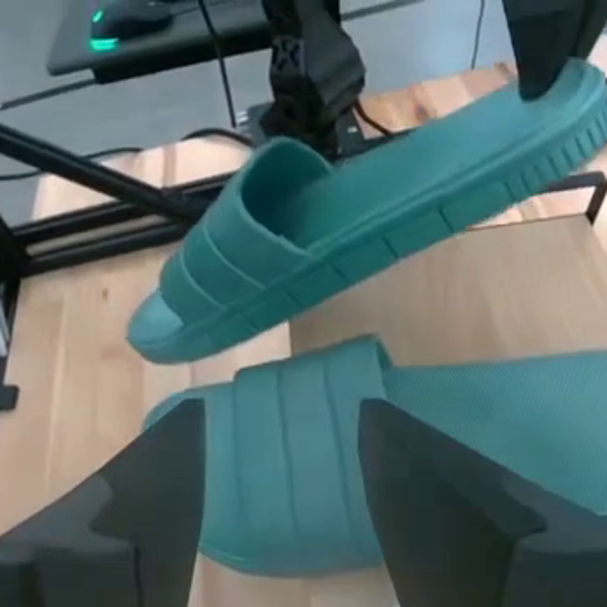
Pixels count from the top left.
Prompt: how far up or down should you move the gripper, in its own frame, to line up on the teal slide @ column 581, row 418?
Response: Go 80 mm down.

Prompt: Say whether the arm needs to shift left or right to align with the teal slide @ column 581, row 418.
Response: Right!

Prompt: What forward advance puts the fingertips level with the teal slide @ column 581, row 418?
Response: Around 135 mm to go.

